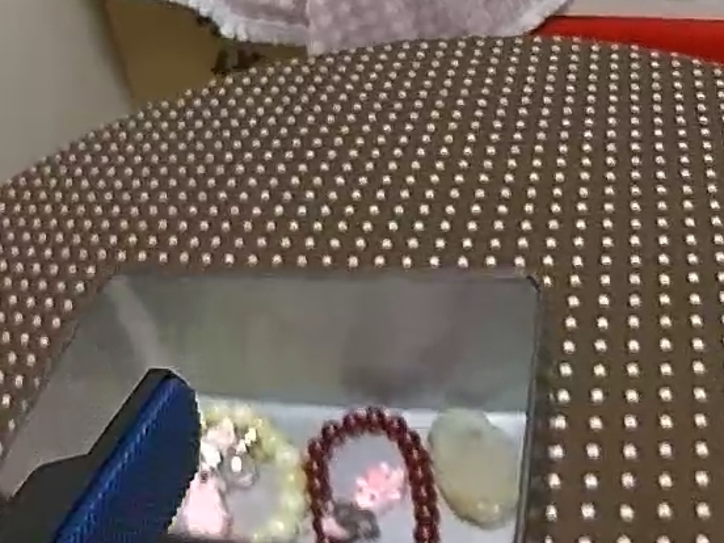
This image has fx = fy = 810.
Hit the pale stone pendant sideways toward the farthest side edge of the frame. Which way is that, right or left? left
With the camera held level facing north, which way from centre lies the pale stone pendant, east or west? east
